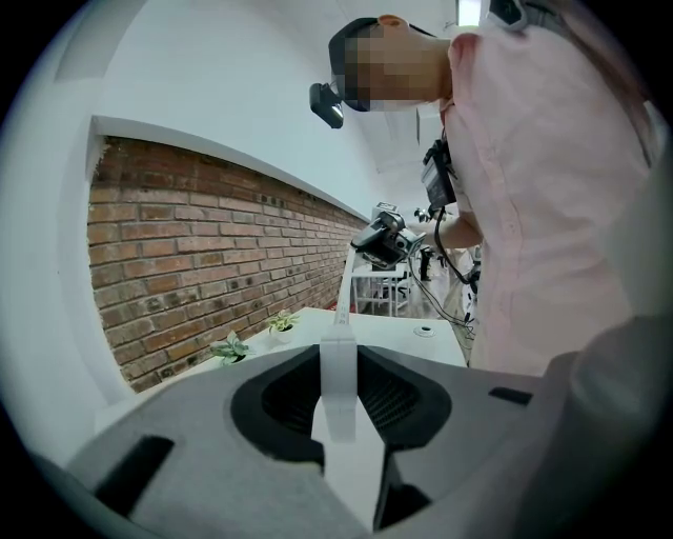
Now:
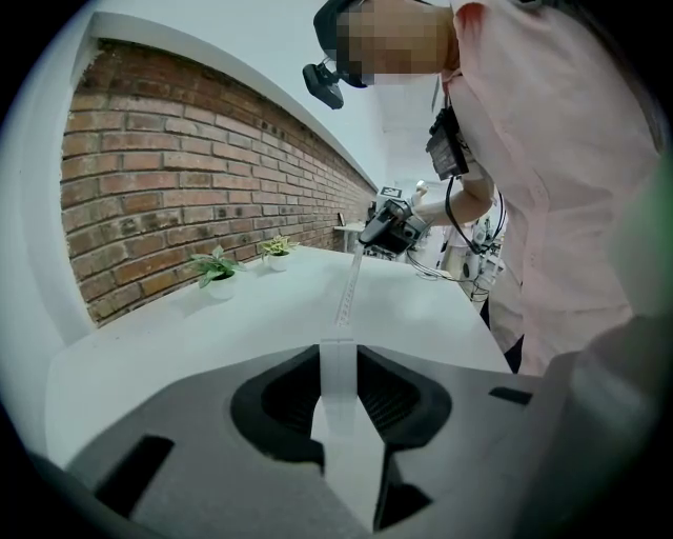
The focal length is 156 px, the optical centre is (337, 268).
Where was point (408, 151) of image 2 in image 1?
[403, 185]
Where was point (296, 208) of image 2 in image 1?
[302, 267]
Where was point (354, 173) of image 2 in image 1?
[355, 219]
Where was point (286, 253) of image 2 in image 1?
[291, 326]
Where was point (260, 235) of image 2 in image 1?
[270, 298]
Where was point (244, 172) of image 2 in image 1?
[250, 245]
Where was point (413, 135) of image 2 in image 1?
[406, 169]
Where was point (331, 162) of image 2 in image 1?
[332, 216]
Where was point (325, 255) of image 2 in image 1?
[328, 318]
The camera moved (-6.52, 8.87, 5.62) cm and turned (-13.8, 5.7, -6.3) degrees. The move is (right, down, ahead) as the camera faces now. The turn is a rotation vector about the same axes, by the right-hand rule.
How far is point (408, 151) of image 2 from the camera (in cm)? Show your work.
Same point in image 1: (403, 185)
Lens distortion: too large to triangulate
Depth by eye: about 285.1 cm
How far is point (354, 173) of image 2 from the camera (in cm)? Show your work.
Same point in image 1: (355, 219)
Lens distortion: too large to triangulate
Depth by eye: about 182.7 cm
